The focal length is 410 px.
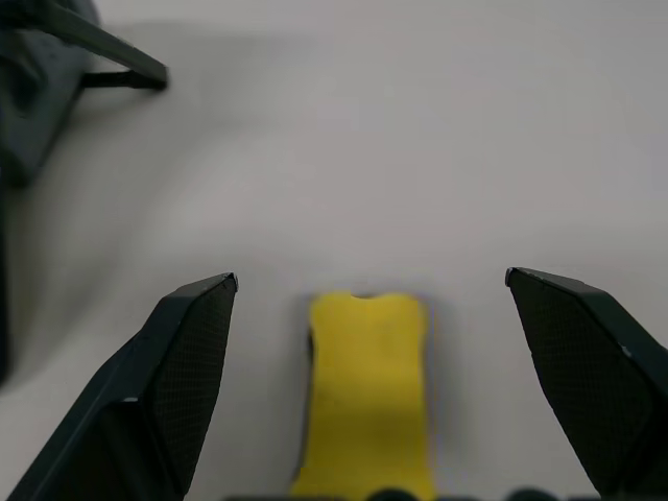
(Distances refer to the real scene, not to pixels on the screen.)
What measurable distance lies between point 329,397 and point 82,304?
0.095 m

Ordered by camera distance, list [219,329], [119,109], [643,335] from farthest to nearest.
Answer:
[119,109] > [219,329] > [643,335]

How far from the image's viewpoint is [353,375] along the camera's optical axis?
0.398 feet

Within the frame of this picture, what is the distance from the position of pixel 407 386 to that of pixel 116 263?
11.4cm

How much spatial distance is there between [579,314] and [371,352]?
0.208 feet

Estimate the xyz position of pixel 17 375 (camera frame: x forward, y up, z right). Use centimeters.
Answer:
(13.4, -4.1, -10.2)

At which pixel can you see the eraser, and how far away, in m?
(366,392), 0.119 m

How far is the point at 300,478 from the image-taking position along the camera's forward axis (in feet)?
0.354

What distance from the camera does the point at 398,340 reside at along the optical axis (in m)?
0.127

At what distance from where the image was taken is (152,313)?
0.239 feet

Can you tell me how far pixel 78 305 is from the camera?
0.478 ft

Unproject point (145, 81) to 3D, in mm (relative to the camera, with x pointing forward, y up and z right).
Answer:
(196, 81, -88)

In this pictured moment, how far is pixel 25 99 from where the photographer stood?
0.509 ft

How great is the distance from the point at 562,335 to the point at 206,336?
69 millimetres

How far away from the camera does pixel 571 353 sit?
0.250 ft

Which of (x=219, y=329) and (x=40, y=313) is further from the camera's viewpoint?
(x=40, y=313)

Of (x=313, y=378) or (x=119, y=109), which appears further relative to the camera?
(x=119, y=109)

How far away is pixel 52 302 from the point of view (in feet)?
0.479
